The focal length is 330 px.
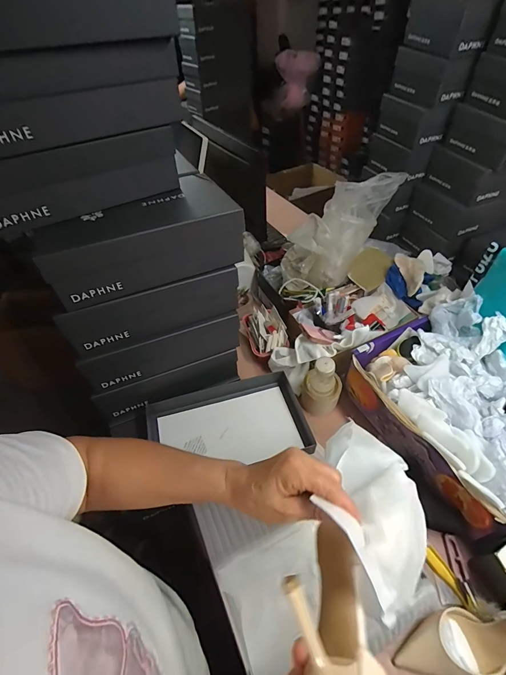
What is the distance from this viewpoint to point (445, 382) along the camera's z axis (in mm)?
636

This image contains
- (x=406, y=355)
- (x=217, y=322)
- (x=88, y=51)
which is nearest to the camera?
(x=88, y=51)

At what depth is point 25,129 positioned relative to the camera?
38.9 centimetres

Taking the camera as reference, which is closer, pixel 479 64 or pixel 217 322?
pixel 217 322

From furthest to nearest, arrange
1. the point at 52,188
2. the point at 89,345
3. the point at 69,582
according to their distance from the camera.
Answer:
1. the point at 89,345
2. the point at 52,188
3. the point at 69,582

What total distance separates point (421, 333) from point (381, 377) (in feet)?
0.501

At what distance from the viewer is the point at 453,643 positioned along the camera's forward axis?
0.483m

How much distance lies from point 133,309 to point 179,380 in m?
0.207

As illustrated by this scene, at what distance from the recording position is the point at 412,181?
992 mm

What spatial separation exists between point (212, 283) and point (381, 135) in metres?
0.812

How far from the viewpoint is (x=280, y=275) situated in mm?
1014

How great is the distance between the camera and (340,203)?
34.61 inches

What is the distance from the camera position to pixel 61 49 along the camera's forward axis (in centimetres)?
37.7

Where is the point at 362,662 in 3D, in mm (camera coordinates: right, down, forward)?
(84, 249, 250)

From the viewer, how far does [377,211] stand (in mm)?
936

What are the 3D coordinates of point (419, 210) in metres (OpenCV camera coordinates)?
(0.520, -0.397, 1.020)

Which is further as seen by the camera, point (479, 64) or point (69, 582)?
point (479, 64)

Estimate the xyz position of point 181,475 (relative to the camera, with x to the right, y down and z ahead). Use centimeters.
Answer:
(-7.7, 14.9, 35.2)

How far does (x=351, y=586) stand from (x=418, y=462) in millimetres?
422

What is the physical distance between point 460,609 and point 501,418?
0.317 meters

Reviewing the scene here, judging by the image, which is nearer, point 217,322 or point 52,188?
point 52,188

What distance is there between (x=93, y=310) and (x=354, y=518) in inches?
17.72

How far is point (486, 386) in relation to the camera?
2.093 ft
